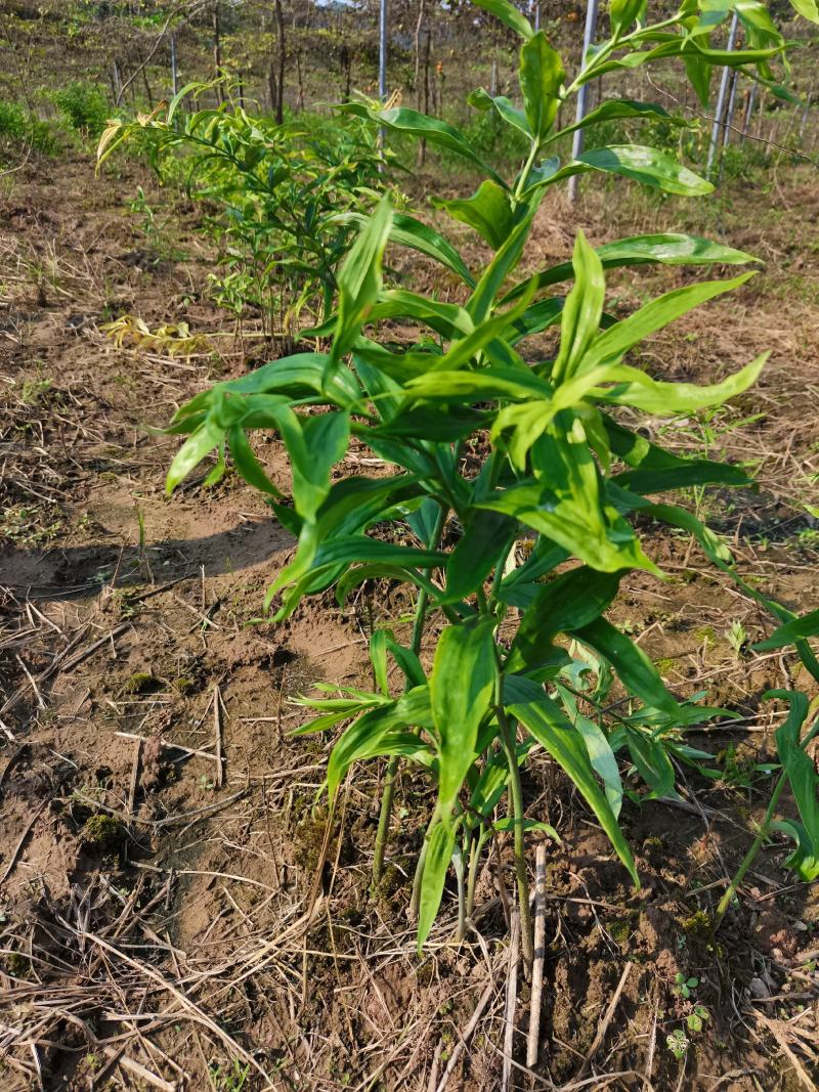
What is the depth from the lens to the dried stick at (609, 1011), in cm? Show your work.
Opposite edges: (631, 962), (583, 1075)
Physical size across the view ~ 22.4 cm
Size in the image = sqrt((631 - 583)**2 + (1075 - 962)**2) = 123 px
Focal length ~ 770 px
Depth = focal length * physical size / size in the image = 770 * 22.4 / 123 = 140.2 cm
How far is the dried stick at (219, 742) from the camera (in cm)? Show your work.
Opposite edges: (217, 685), (221, 787)
Physical size across the view ~ 26.8 cm
Size in the image = sqrt((221 - 217)**2 + (787 - 685)**2) = 102 px
Depth = focal length * physical size / size in the image = 770 * 26.8 / 102 = 202.3 cm
